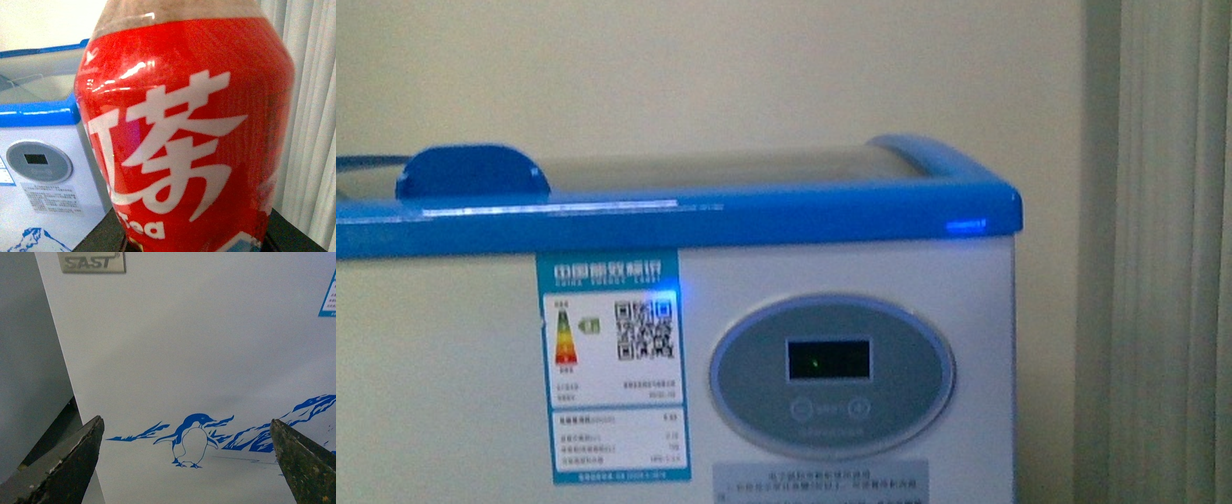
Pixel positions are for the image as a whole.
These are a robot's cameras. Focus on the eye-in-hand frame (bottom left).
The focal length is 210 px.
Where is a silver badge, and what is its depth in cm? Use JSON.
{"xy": [92, 261], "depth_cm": 21.4}
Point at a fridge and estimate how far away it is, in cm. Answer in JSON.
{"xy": [210, 357], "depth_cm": 25.8}
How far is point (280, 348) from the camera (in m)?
0.25
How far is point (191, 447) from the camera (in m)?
0.35
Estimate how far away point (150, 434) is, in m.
0.34
